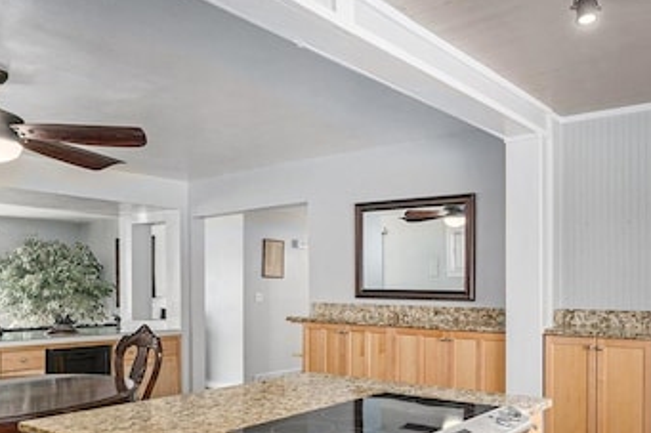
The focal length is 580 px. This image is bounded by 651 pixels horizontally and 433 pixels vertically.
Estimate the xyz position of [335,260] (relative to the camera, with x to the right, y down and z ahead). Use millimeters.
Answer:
(104, 393, 5060)

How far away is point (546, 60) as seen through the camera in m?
2.75

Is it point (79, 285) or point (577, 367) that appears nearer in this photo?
point (577, 367)

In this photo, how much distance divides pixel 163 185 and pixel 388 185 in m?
2.94

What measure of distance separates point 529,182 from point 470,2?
1.45m

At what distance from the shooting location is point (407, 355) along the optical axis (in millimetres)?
4035

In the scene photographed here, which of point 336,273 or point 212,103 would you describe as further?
point 336,273

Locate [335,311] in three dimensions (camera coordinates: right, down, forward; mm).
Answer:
(98, 831, 4972)

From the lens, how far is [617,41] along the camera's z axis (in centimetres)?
248

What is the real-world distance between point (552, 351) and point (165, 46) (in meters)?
2.64

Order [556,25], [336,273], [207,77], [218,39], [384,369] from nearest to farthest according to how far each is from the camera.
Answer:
[556,25], [218,39], [207,77], [384,369], [336,273]

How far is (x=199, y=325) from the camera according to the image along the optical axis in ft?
21.9

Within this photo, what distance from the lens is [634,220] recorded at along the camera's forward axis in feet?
10.7

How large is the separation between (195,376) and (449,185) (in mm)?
3892

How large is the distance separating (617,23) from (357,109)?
1.81 meters

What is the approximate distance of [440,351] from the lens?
387 cm

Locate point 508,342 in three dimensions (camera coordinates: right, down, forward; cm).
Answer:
(115, 79, 341)

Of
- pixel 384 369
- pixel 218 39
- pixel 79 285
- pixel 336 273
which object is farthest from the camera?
pixel 79 285

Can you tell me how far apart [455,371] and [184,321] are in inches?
148

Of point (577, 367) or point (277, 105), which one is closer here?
point (577, 367)

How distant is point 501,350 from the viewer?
3593mm

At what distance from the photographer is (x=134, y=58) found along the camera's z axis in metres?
3.21

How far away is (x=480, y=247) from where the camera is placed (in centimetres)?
402
